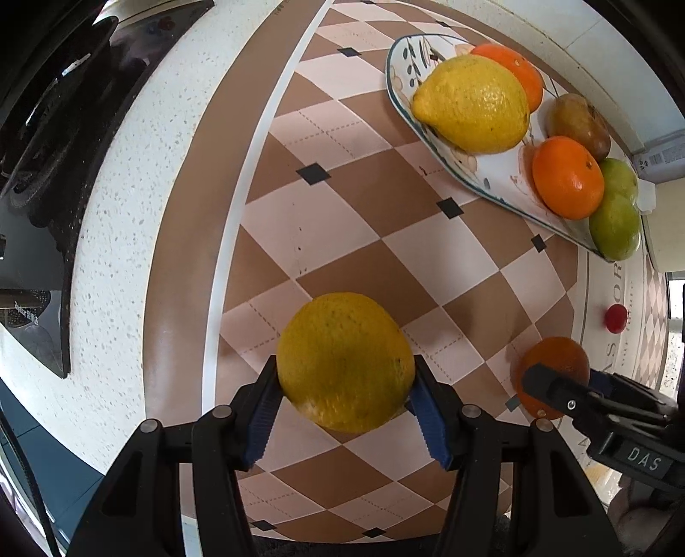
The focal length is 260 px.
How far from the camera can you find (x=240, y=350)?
0.458 feet

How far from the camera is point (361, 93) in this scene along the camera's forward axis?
0.469 ft

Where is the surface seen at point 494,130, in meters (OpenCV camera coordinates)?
(0.079, -0.085, 0.103)

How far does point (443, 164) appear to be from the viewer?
0.403ft

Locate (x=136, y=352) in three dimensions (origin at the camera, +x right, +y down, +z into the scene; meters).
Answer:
(-0.140, 0.042, 0.132)

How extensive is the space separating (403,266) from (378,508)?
7.15 inches

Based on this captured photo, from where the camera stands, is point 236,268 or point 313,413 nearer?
point 313,413

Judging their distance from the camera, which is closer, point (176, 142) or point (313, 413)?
point (313, 413)

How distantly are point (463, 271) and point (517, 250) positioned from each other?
51mm

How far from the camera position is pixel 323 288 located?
5.65 inches

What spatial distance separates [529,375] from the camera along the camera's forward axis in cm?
11.5

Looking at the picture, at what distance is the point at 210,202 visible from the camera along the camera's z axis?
0.447 ft

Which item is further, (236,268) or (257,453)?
(236,268)

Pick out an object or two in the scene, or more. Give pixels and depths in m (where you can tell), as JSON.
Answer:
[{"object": "kiwi", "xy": [578, 124]}, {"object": "checkered tablecloth", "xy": [343, 222], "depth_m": 0.144}, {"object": "yellow lemon", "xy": [345, 362], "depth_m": 0.086}]

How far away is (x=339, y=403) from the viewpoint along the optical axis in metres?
0.085

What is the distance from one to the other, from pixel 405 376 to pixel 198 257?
0.418 ft

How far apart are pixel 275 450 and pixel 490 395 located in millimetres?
151

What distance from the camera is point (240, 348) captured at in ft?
0.458
